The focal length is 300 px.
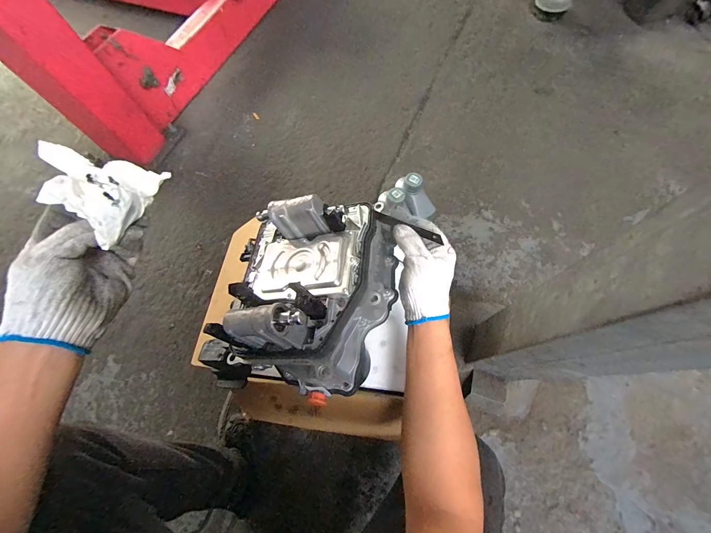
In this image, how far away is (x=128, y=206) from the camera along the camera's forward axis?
0.278 m

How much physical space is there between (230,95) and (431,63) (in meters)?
0.800

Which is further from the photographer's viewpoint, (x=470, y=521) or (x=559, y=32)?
(x=559, y=32)

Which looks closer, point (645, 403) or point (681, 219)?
point (681, 219)

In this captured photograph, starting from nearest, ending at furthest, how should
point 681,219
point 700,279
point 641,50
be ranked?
point 700,279
point 681,219
point 641,50

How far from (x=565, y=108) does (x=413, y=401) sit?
3.943ft

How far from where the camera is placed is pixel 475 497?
31.5 cm

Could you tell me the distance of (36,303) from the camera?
244 mm

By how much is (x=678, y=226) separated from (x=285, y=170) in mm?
935

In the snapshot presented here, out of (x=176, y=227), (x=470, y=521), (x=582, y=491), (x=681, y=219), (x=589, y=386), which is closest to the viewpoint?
(x=681, y=219)

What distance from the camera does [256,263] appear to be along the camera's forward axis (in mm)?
424

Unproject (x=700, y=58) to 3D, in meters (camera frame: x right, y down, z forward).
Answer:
(1.330, -0.801, 1.169)

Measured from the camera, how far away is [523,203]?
3.022ft

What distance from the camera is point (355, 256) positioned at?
0.363 meters

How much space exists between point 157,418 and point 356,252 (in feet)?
2.366

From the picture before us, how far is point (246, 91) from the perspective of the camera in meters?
1.184

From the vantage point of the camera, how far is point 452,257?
390 millimetres

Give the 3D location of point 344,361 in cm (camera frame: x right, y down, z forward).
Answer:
(-1.3, 11.8, 37.9)

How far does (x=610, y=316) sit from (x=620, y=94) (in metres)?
1.293

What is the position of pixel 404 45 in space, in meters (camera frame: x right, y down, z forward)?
(0.204, -0.914, 1.256)

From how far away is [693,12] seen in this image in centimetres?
123.1

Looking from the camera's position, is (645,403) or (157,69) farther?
(157,69)

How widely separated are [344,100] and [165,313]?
937 mm
